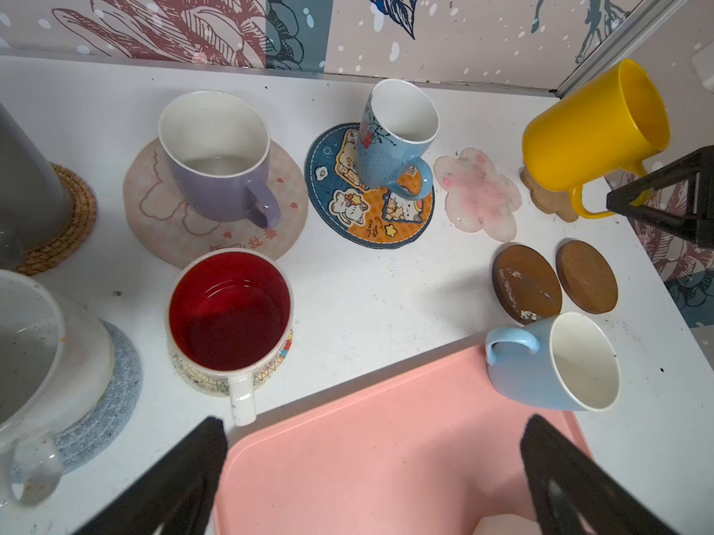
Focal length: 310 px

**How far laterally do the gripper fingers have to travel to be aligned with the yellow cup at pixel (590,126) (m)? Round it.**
0.19 metres right

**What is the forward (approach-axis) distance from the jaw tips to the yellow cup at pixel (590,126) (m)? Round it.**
0.22 metres

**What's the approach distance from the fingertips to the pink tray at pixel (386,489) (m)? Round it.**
0.10 metres

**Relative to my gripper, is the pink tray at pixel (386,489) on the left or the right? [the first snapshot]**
right

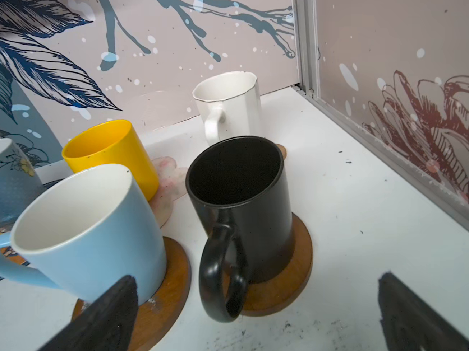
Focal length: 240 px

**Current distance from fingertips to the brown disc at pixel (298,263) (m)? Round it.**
0.14 metres

